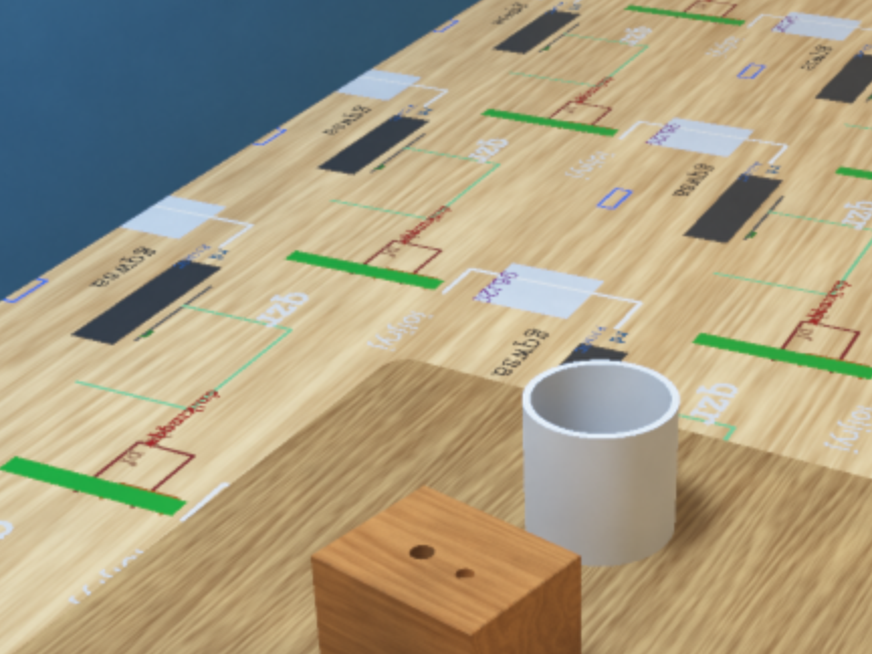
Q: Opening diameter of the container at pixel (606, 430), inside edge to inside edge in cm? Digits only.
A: 5.2
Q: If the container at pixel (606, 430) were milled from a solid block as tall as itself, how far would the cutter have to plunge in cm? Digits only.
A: 5.3
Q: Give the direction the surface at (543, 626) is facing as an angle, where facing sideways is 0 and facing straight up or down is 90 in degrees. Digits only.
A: 0
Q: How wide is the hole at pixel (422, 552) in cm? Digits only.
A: 0.8
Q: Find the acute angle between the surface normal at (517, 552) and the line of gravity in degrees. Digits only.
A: 0
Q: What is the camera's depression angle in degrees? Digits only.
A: 27
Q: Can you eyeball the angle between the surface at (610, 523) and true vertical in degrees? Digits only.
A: 0
